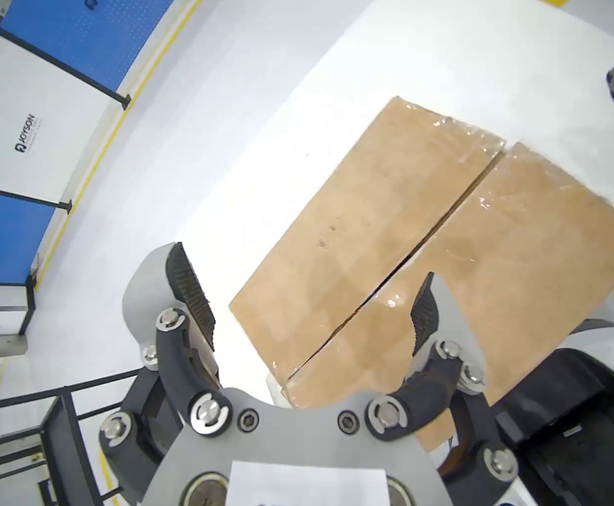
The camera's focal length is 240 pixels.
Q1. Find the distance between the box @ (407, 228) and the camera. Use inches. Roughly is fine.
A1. approx. 9in

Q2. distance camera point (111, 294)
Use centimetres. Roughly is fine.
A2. approx. 185cm

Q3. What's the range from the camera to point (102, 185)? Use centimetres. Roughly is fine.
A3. approx. 218cm

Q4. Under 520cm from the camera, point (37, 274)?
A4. yes

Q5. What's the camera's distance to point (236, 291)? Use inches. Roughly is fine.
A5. approx. 20in

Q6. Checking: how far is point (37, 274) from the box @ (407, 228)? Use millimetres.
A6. approx. 4585mm

